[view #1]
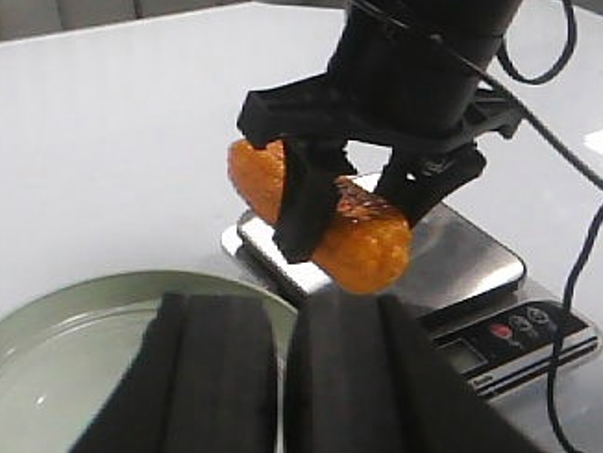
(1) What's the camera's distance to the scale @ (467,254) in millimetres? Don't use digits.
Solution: Five hundred fifty-two millimetres
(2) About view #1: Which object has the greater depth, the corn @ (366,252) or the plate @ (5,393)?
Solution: The plate
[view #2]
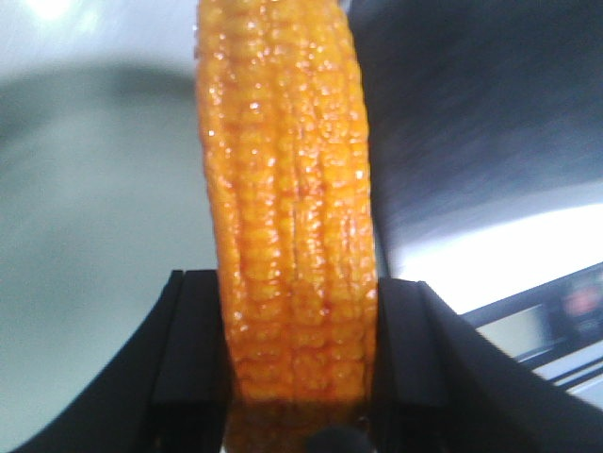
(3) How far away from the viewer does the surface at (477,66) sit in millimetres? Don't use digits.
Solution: One hundred eighty-three millimetres
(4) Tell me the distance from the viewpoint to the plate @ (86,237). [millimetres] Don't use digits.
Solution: One hundred eighty-two millimetres
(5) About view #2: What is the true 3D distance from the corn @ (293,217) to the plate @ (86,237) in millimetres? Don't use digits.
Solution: One hundred twenty-two millimetres
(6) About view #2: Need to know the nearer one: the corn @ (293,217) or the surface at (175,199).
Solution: The corn @ (293,217)
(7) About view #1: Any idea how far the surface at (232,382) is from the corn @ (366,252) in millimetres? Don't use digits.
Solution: Three hundred twelve millimetres
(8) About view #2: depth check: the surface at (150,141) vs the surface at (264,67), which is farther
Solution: The surface at (150,141)
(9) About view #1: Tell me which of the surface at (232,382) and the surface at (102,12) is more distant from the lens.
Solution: The surface at (102,12)
